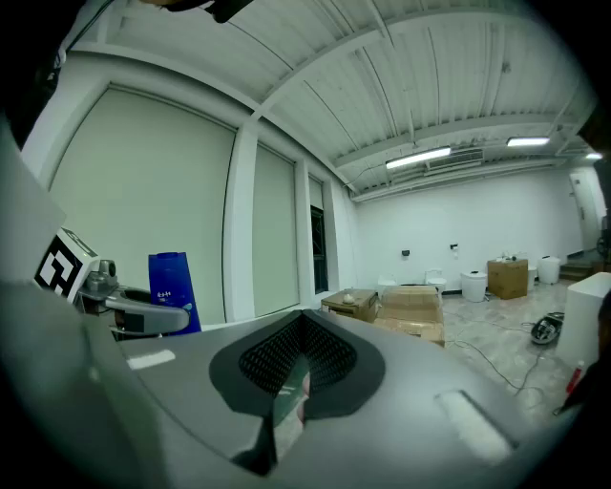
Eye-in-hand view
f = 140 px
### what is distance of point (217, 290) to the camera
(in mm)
approx. 1097 mm

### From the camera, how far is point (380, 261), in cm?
approx. 319.7 cm

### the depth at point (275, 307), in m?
approx. 1.536 m

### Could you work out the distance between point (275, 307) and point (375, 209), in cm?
approx. 321.1 cm

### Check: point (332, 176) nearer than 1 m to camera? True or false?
false

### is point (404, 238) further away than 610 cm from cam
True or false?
false

